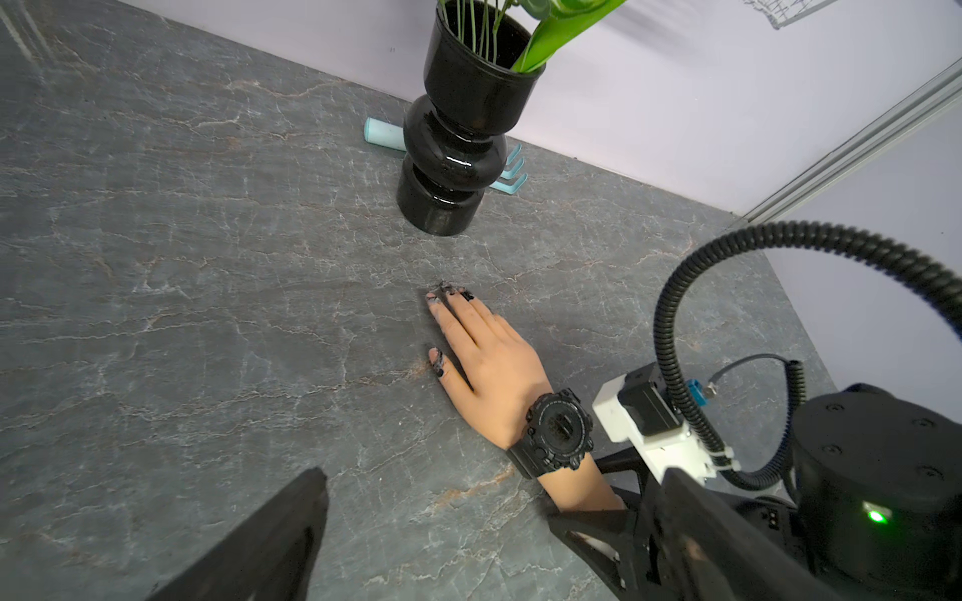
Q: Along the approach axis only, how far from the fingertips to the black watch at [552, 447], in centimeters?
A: Approx. 11.2cm.
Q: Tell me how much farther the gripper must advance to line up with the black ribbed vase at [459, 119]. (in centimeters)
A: 24.5cm along the approach axis.
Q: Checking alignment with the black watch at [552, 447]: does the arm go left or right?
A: My answer: right.
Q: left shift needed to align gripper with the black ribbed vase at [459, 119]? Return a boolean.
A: true
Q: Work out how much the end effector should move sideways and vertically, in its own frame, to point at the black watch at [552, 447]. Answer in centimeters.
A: It's 4.9cm to the right and 11.6cm down in the gripper's frame.
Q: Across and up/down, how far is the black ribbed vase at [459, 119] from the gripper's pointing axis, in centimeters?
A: It's 2.1cm to the left and 8.4cm up.
